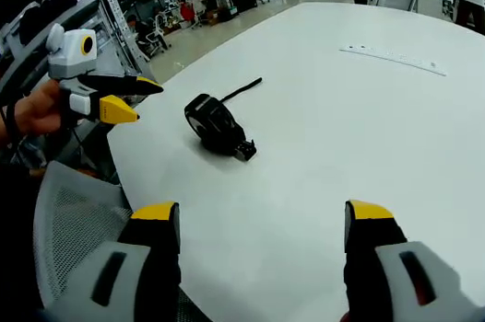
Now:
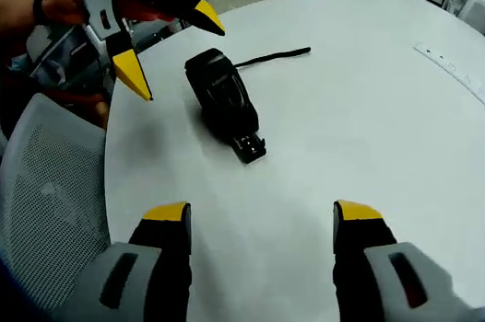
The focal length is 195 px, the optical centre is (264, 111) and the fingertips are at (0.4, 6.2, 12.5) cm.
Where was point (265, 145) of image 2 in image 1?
[255, 145]
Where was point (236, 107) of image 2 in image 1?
[229, 127]
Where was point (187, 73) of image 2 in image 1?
[188, 115]
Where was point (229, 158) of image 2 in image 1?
[234, 163]
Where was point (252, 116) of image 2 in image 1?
[240, 131]
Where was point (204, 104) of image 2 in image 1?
[203, 136]
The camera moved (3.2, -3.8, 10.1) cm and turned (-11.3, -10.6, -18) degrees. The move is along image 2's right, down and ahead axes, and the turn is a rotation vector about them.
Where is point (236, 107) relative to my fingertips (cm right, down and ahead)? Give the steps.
Match in image 1: (229, 127)
Lens distortion: small
Without the rotation = (229, 127) rotated by (11.3, 10.6, 18) degrees = (268, 83)
Parallax in x = 268 - 236 = 32 px
Pixels from centre = 268 - 264 = 4 px
Depth = (focal length × move right - pixels from centre × move ahead) / parallax = (195 × 3.2 - 4 × 10.1) / 32 = (624 - 40.4) / 32 = 583.6 / 32 = 18.2 cm
Right of the camera ≈ -2.7 cm
Down from the camera ≈ -0.5 cm
From the fingertips = (right, down, depth) - fingertips = (-2.7, -0.5, 18.2) - (0.4, 6.2, 12.5) = (-3.1, -6.7, 5.7) cm
Between the fingers? no
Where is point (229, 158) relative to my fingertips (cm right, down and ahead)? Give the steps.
Match in image 1: (234, 163)
Lens distortion: small
Without the rotation = (234, 163) rotated by (11.3, 10.6, 18) degrees = (262, 118)
Parallax in y = 118 - 158 = -40 px
Pixels from centre = 118 - 111 = 7 px
Depth = (focal length × move down - pixels from centre × move ahead) / parallax = (195 × (-3.8) - 7 × 10.1) / (-40) = (-741 - 70.7) / (-40) = -811.7 / (-40) = 20.3 cm
Right of the camera ≈ -3.8 cm
Down from the camera ≈ 5.0 cm
From the fingertips = (right, down, depth) - fingertips = (-3.8, 5.0, 20.3) - (0.4, 6.2, 12.5) = (-4.2, -1.2, 7.8) cm
Between the fingers? no
